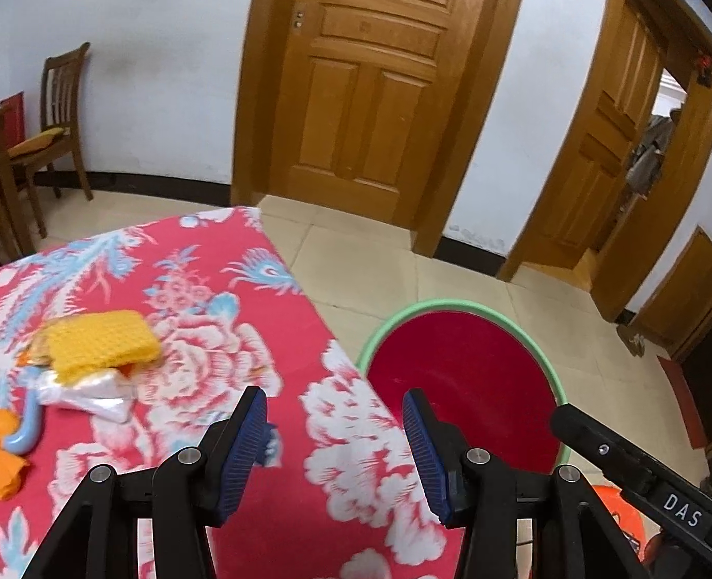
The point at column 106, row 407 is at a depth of 0.15 m.
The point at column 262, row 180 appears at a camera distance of 1.46 m.
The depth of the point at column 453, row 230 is 1.38 m.
